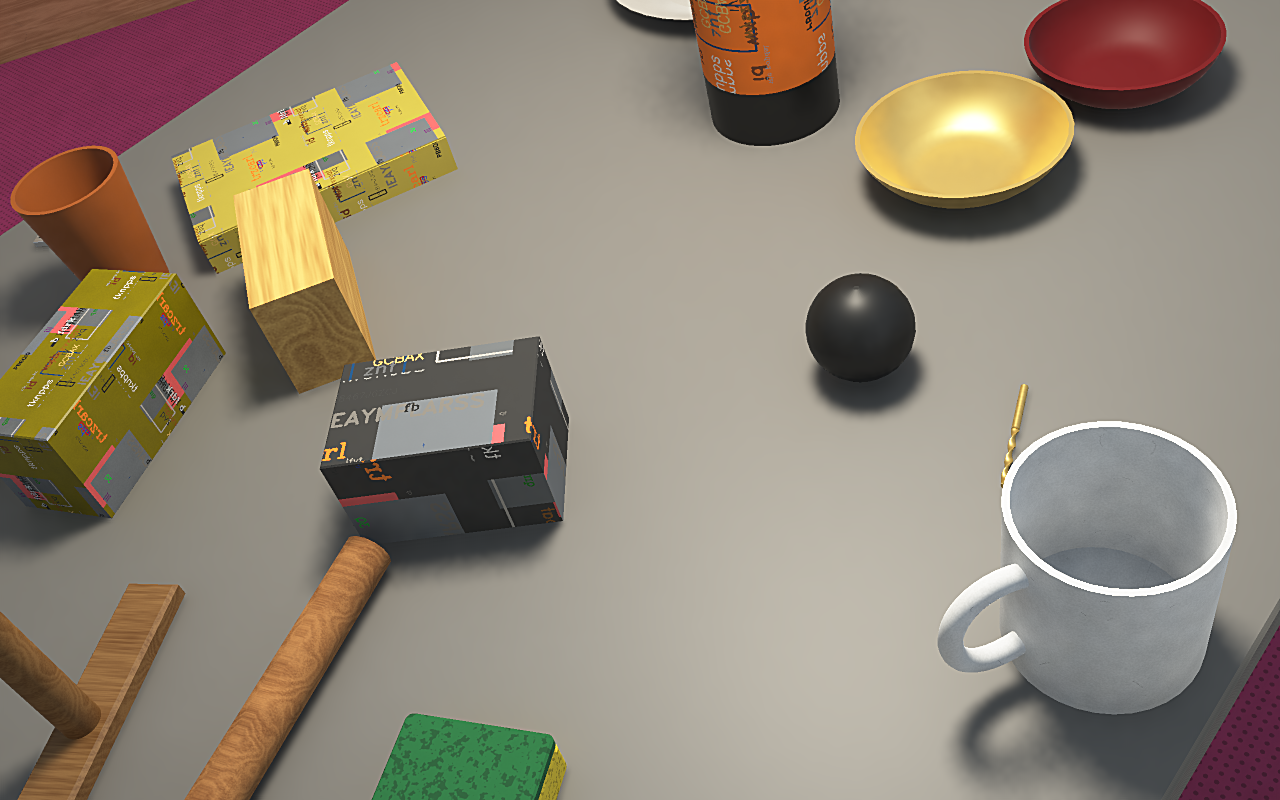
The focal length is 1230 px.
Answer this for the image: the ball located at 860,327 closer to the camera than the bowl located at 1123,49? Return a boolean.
True

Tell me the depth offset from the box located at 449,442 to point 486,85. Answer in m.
0.346

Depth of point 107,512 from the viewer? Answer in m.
0.693

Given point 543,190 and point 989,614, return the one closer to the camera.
point 989,614

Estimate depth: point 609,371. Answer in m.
0.698

